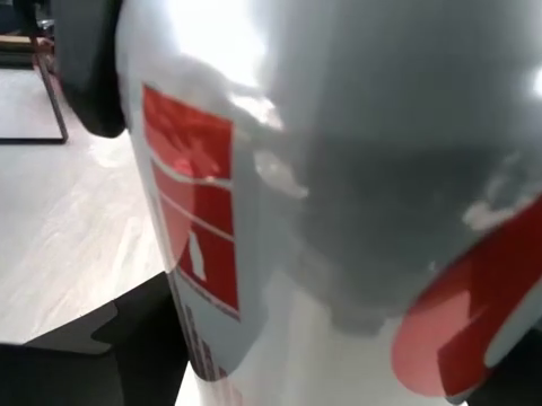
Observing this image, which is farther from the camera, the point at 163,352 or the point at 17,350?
the point at 163,352

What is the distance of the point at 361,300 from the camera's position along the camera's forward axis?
0.052m

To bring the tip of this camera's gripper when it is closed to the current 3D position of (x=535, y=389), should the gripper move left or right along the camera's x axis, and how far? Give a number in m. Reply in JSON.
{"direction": "right", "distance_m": 0.035}

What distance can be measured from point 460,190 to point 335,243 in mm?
16

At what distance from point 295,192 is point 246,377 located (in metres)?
0.040

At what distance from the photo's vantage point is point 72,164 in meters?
0.312

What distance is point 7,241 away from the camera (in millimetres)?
237

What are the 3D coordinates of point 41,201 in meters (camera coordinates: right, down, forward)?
(-0.171, -0.001, 0.271)

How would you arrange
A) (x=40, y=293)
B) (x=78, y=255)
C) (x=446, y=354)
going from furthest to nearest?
1. (x=78, y=255)
2. (x=40, y=293)
3. (x=446, y=354)

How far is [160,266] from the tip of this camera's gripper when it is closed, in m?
0.147

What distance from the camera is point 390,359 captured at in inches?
2.32

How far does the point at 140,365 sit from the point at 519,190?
0.216 feet

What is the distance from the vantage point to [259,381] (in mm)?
65

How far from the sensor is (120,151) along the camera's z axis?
33.3cm

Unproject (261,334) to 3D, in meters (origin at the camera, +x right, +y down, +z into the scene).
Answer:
(-0.002, 0.022, 0.060)

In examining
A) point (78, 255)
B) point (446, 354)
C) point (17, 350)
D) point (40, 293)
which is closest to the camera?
point (17, 350)

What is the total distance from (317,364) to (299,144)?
38 mm

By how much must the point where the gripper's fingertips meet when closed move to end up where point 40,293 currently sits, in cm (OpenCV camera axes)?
(-14.3, 3.2, 9.9)

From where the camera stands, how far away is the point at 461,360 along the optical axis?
0.061 meters

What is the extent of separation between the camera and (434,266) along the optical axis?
49 millimetres

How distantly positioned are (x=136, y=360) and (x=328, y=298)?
3.7cm

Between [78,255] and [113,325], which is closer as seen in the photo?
[113,325]

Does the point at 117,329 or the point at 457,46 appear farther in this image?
the point at 117,329

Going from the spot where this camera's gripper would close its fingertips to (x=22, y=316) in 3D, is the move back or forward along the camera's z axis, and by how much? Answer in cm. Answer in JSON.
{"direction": "forward", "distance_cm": 8.7}

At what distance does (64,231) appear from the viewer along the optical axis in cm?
24.9

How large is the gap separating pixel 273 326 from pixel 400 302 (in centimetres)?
2.0

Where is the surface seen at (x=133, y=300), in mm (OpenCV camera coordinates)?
(-28, 20, 74)
